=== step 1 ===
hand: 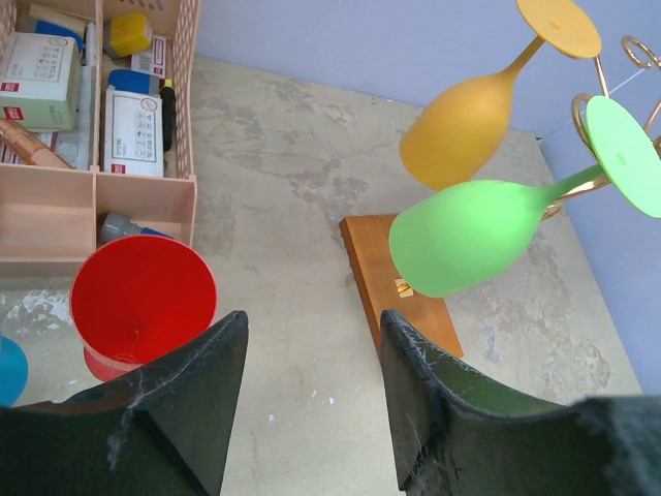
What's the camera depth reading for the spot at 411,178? Somewhere near 25.7 inches.
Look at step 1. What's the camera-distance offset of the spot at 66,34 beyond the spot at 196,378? 13.7 inches.
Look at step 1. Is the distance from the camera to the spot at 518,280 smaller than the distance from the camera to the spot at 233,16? no
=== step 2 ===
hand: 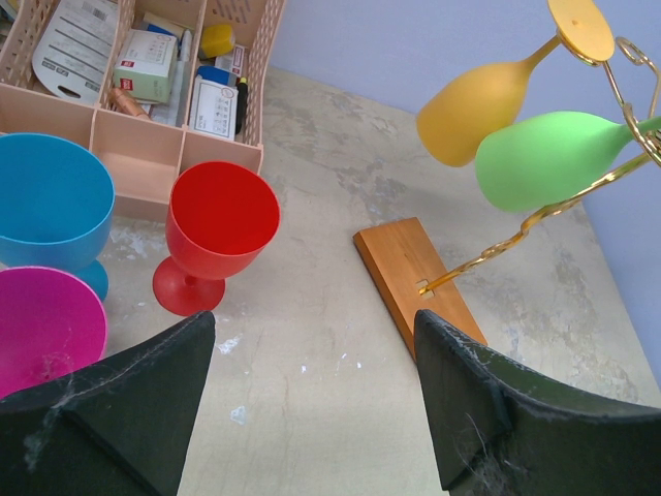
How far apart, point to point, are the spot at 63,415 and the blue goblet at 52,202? Around 11.9 inches.
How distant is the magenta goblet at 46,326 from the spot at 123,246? That's roughly 6.2 inches.
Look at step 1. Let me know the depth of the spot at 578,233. The camera is 33.6 inches from the spot at 578,233.
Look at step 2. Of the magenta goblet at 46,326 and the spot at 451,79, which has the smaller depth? Looks like the magenta goblet at 46,326.
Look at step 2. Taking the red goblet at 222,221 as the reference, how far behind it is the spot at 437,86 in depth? That's about 13.9 inches.
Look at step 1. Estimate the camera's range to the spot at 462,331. It's about 22.7 inches away.
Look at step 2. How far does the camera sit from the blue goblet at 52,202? Maybe 11.9 inches.
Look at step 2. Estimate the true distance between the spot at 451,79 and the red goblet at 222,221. 21.0 inches or so.
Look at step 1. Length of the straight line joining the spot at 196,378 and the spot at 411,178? That's roughly 23.7 inches.
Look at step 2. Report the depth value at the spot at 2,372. Its depth is about 11.1 inches.
